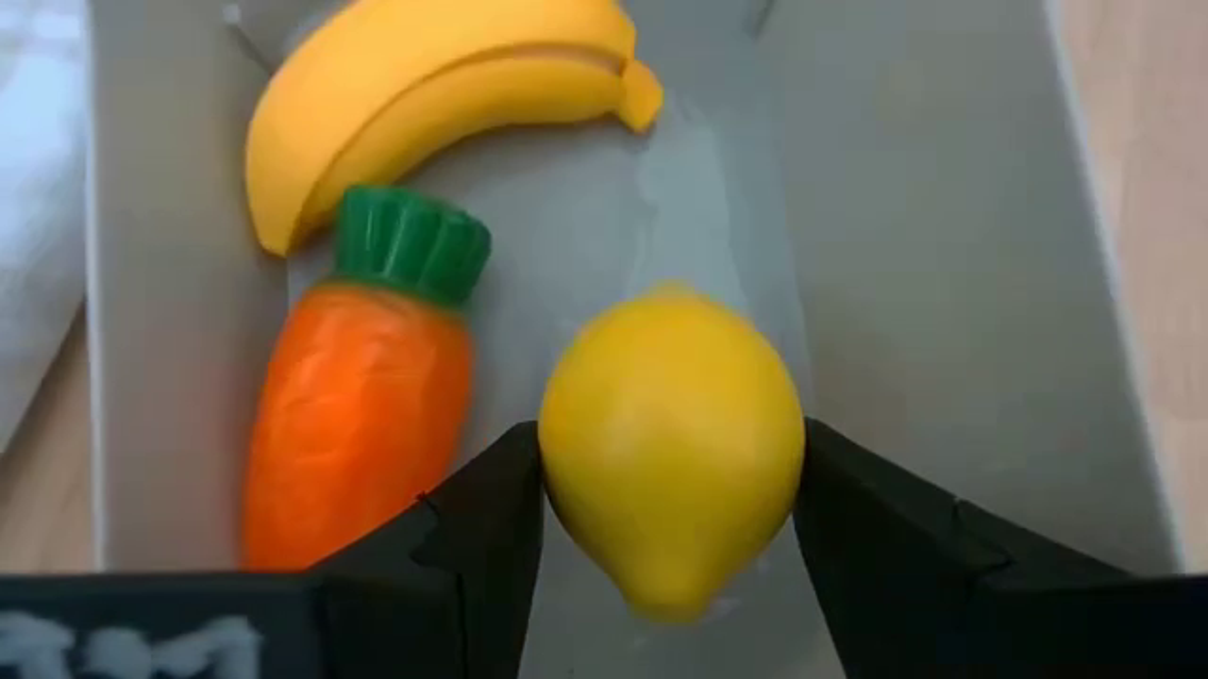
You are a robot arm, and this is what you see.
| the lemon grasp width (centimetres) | 4.1 |
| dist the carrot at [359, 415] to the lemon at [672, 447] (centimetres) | 5.8 |
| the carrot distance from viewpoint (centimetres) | 10.7 |
